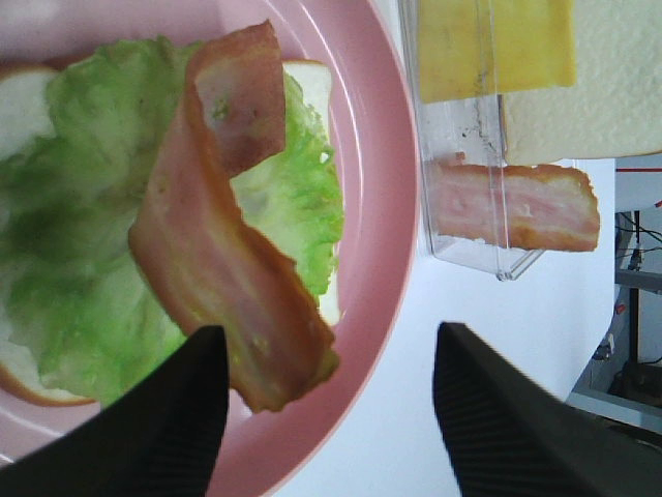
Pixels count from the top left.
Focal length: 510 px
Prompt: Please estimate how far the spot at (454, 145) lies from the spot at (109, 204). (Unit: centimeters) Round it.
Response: 19 centimetres.

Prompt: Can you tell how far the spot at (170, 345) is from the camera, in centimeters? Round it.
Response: 16 centimetres.

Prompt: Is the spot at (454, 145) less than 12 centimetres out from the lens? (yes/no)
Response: No.

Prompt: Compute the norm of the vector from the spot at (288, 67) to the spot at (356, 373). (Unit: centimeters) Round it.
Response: 13 centimetres.

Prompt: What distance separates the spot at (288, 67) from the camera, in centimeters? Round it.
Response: 19 centimetres.

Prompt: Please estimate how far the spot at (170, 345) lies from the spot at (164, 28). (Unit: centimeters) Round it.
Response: 10 centimetres.

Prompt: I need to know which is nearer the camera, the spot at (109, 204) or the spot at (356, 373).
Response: The spot at (109, 204).

